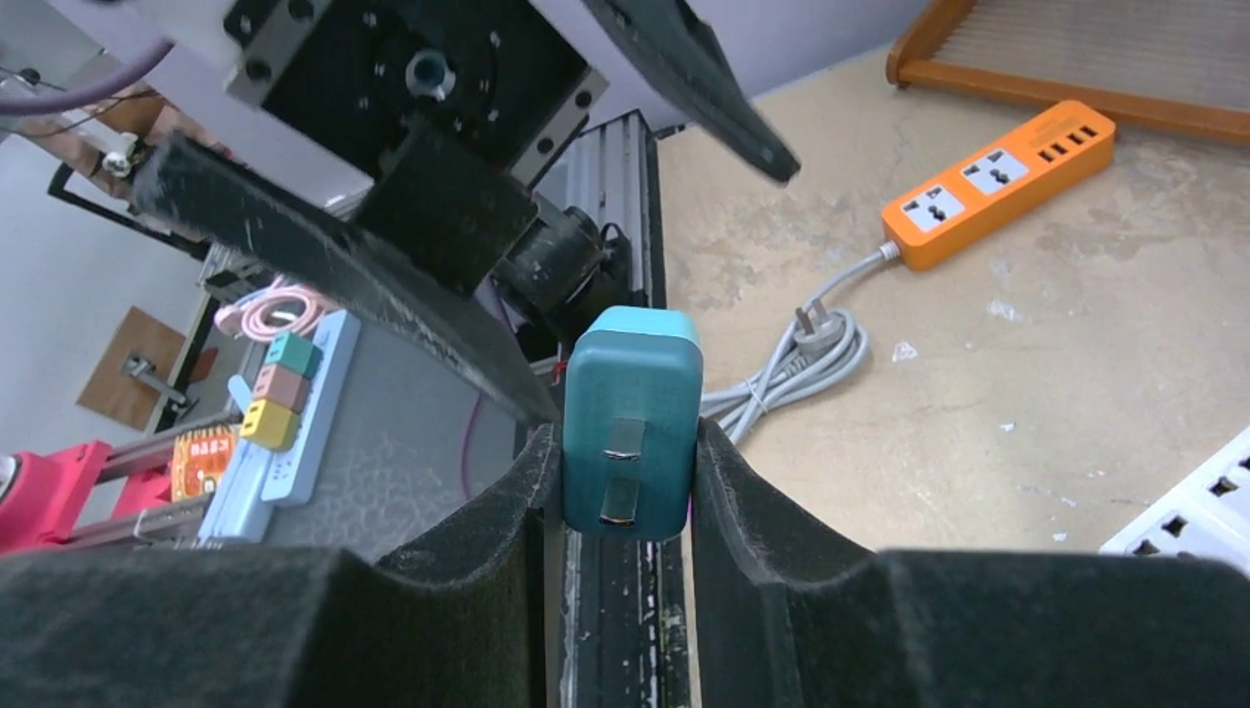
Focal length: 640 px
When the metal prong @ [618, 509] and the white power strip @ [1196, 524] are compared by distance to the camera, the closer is the metal prong.
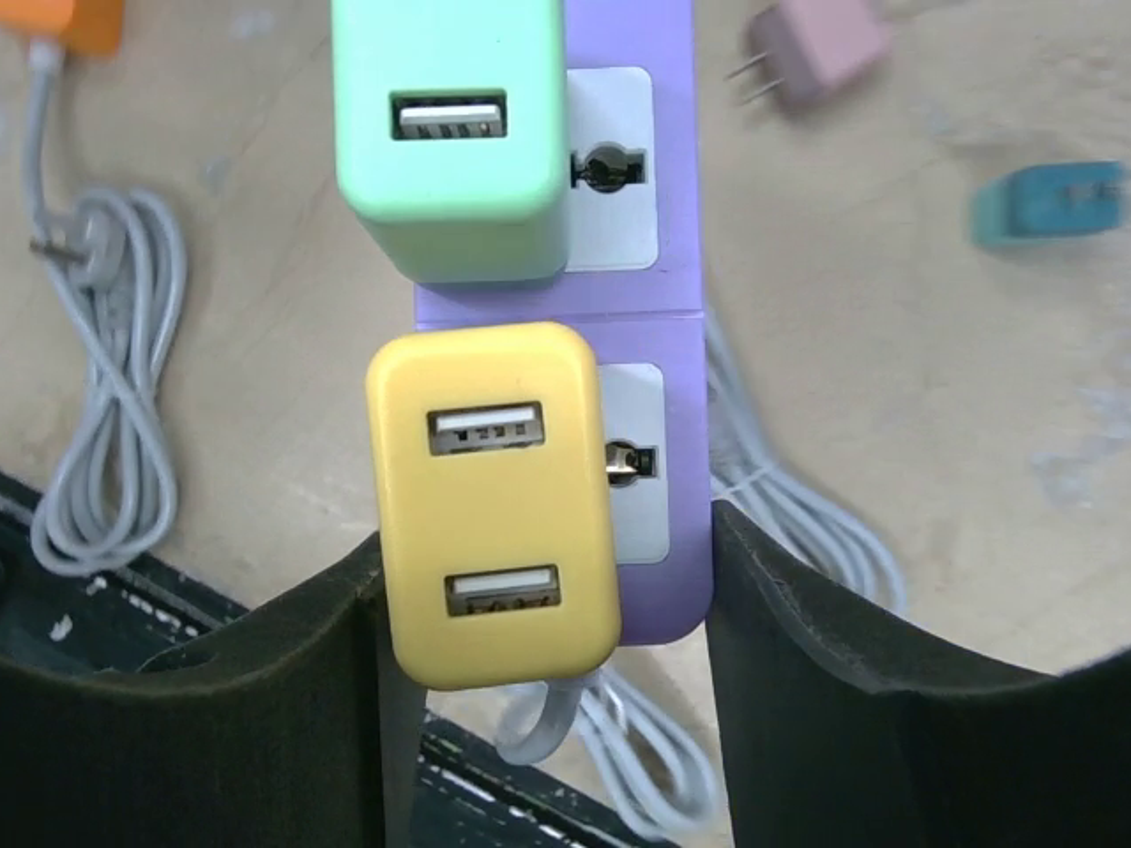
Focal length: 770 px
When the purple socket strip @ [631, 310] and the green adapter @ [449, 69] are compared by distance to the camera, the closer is the green adapter.
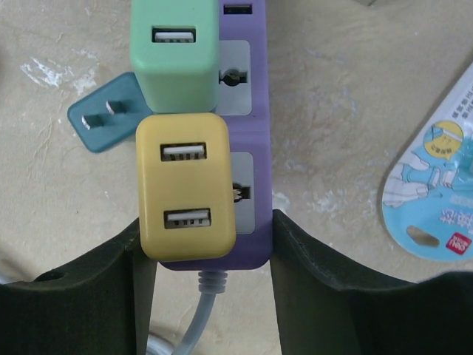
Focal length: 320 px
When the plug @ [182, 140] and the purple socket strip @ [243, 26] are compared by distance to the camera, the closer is the plug.
